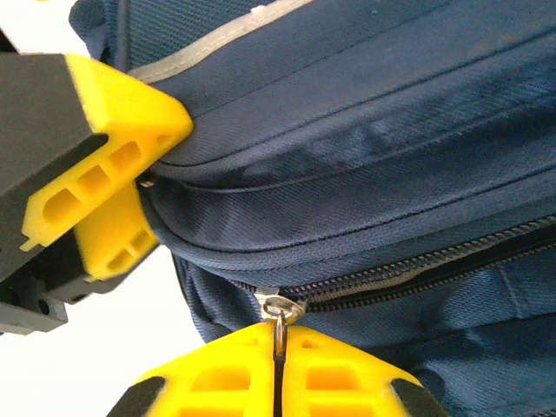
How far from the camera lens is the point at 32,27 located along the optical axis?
39.2 centimetres

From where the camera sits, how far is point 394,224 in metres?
0.093

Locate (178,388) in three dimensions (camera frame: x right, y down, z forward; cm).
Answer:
(-1.8, 3.2, 6.1)

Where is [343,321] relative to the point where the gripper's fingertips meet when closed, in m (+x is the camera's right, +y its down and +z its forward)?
(0.022, 0.001, 0.024)

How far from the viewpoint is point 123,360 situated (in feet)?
0.806

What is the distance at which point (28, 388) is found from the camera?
10.85 inches

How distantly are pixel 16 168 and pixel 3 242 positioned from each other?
0.066 ft

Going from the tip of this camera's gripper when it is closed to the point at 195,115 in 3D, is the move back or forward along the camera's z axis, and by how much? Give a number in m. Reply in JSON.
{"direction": "forward", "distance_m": 0.026}

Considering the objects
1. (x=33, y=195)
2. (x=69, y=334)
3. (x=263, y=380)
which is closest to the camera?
(x=263, y=380)

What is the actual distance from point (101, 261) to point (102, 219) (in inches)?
0.67

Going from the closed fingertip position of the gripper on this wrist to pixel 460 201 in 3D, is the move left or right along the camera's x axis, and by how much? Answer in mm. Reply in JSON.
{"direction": "right", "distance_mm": 49}

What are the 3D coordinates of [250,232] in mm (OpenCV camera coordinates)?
(-8, 6, 100)

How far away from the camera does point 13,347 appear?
11.52 inches

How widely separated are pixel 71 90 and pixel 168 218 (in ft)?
0.150

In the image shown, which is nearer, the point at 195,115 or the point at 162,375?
the point at 162,375

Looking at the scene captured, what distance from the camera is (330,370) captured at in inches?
2.80

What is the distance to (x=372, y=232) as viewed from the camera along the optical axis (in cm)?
9.4

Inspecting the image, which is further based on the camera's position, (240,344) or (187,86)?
(187,86)

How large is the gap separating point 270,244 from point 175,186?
0.142ft

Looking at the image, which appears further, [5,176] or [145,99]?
[145,99]

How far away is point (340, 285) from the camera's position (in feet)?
0.325

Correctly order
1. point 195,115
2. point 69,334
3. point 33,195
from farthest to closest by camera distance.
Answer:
point 69,334 > point 195,115 > point 33,195

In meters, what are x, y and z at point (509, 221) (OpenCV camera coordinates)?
(0.065, 0.003, 0.095)

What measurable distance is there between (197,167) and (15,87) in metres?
0.053

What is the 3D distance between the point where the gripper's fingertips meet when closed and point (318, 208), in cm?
3.9

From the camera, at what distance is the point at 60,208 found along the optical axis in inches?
3.87

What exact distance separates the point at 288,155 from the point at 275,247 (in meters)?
0.026
